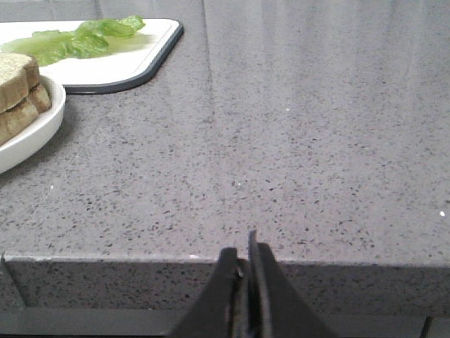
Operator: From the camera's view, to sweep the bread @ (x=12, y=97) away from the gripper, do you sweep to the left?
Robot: Yes
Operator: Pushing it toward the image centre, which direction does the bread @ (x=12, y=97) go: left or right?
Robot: Right
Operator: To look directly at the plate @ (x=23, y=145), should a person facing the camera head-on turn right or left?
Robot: Right
